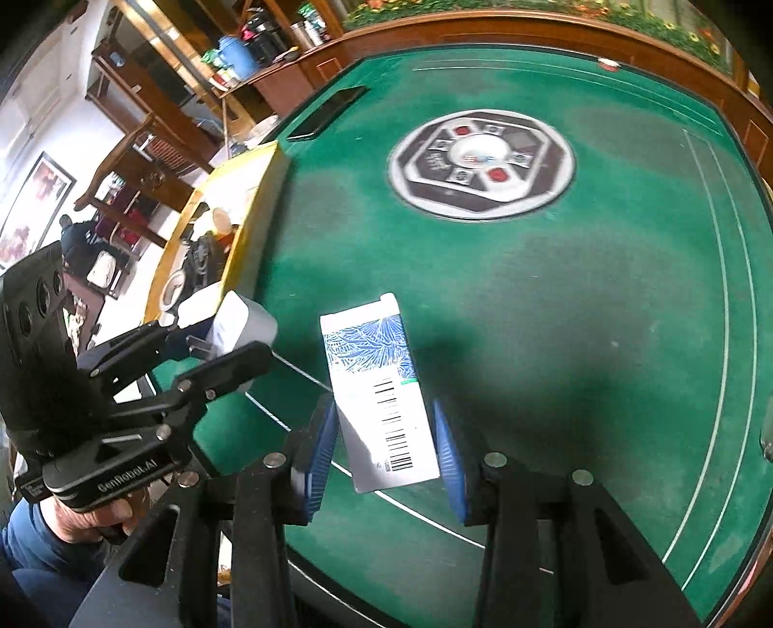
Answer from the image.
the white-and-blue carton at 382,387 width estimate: 3.3 cm.
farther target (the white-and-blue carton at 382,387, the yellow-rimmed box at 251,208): The yellow-rimmed box.
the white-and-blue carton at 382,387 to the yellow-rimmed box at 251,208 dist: 26.1 cm.
